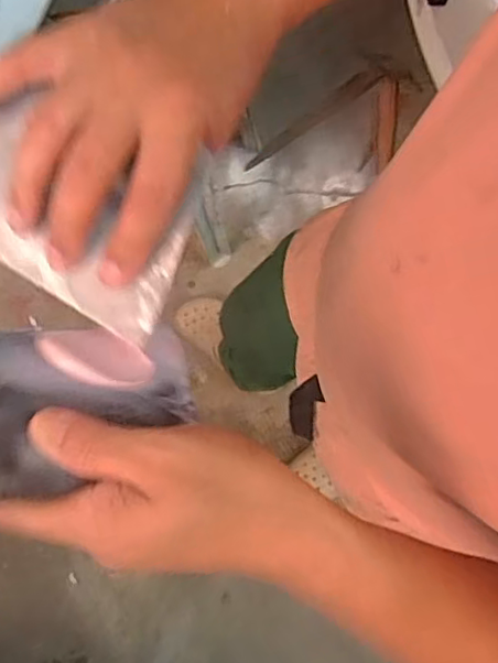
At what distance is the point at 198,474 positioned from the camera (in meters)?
0.274

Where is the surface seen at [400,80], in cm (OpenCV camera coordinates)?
(37.2, -61.4, 169.6)

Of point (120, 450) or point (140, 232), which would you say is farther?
point (140, 232)

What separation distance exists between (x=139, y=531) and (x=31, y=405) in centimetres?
8.1

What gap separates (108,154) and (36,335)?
0.095 m

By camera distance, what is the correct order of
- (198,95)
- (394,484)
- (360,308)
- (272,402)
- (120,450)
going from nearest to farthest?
(120,450), (198,95), (360,308), (394,484), (272,402)

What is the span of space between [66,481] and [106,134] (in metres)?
0.149

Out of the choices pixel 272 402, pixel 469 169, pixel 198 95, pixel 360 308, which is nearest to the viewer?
pixel 198 95

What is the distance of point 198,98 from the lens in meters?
0.308

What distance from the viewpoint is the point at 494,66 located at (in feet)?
1.119

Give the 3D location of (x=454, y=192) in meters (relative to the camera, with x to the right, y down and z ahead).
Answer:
(0.107, -0.072, 0.359)

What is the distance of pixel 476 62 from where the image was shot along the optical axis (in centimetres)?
36.0

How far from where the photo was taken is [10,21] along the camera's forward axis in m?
1.078

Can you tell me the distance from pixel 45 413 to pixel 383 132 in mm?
1548

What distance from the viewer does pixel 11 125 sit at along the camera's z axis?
339mm

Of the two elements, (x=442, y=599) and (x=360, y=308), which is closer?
(x=442, y=599)

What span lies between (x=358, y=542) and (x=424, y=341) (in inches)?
4.84

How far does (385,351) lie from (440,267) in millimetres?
69

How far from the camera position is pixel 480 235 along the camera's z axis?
1.096 feet

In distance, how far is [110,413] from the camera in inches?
12.70

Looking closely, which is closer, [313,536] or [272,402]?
[313,536]

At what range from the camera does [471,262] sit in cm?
33.8

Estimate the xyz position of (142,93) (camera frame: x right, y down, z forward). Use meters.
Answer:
(-0.046, -0.104, 0.302)
